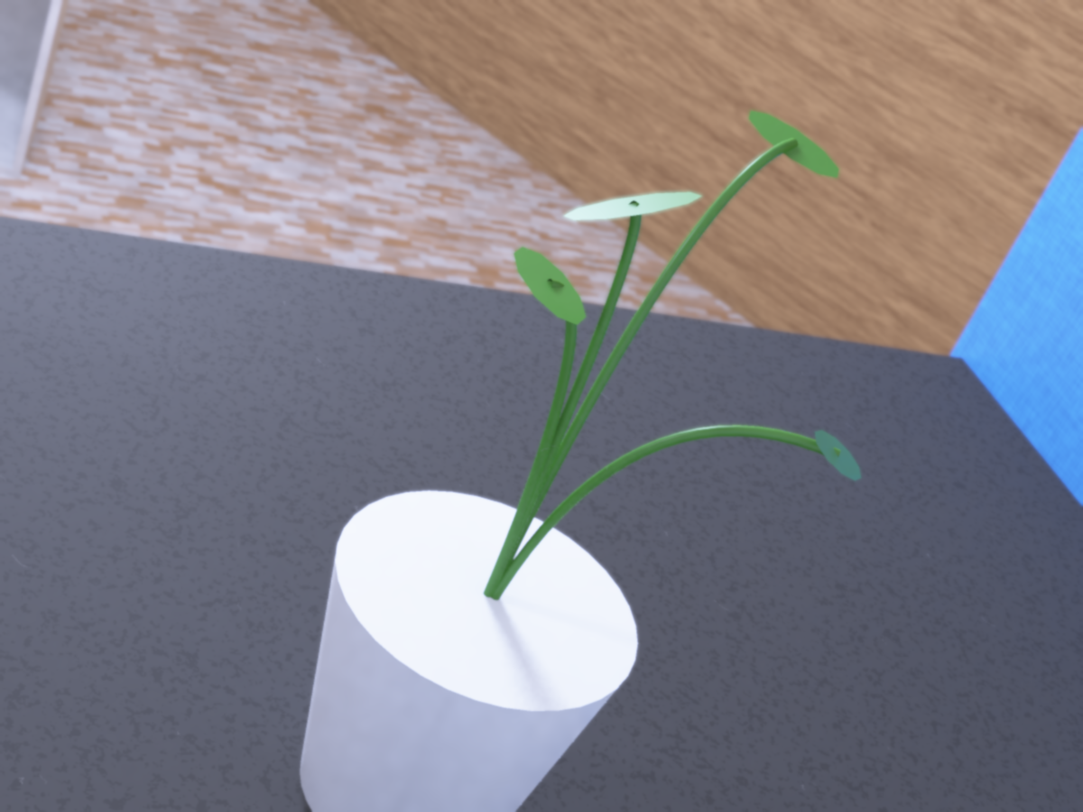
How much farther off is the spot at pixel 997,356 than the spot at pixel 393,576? About 22.6 inches.
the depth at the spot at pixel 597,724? About 31.8 inches.
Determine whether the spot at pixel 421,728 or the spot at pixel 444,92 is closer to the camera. The spot at pixel 421,728.
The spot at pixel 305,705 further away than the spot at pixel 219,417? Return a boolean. False
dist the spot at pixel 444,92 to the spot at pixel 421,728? About 114.6 inches.
